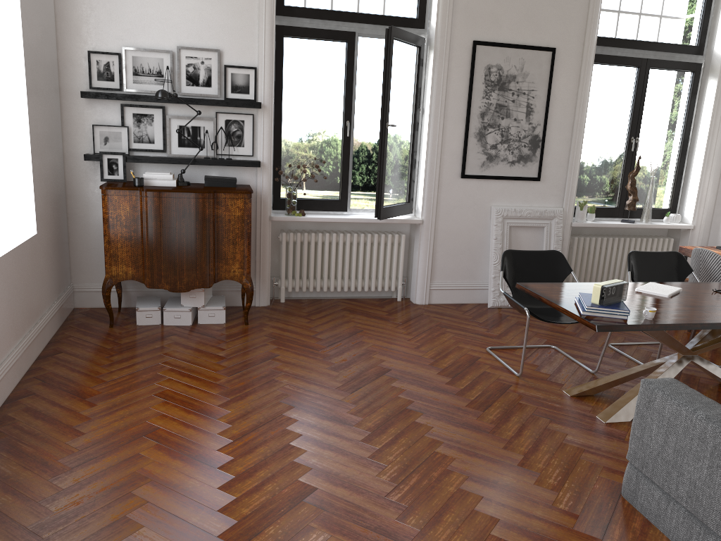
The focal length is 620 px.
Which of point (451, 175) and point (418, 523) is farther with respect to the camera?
point (451, 175)

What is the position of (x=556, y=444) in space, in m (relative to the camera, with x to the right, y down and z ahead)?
(1.17, 0.96, 3.74)

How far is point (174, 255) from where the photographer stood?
17.2 ft

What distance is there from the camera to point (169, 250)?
5.24m

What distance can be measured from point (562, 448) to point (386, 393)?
3.99ft

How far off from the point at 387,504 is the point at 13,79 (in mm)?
3846

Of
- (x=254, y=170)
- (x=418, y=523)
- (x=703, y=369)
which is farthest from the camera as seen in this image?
(x=254, y=170)

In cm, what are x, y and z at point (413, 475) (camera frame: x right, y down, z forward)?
(28, 101, 332)

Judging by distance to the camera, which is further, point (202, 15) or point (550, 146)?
point (550, 146)

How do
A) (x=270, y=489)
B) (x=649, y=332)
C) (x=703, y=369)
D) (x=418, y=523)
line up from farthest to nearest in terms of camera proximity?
1. (x=703, y=369)
2. (x=649, y=332)
3. (x=270, y=489)
4. (x=418, y=523)

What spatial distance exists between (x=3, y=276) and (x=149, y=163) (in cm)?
194

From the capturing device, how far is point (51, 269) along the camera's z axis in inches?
201

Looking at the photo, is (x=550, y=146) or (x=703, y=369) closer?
(x=703, y=369)

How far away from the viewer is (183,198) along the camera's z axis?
203 inches

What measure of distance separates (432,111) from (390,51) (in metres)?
0.79

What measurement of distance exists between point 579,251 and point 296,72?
366 cm

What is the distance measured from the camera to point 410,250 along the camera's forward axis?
22.4 feet

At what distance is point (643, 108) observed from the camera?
22.8 feet

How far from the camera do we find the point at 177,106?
221 inches

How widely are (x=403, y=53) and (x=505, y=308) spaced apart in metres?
2.79

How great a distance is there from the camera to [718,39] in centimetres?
676

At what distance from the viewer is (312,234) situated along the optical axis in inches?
248

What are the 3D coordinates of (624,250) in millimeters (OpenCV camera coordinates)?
(3042, -388, 7182)
